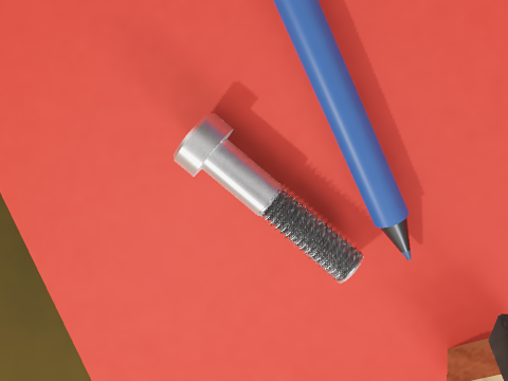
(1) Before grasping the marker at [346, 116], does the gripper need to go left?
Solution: no
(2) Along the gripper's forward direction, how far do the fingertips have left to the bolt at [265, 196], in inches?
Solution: 3.7 inches along the approach axis.
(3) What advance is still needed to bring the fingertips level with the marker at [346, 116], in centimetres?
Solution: 9.6 centimetres forward.
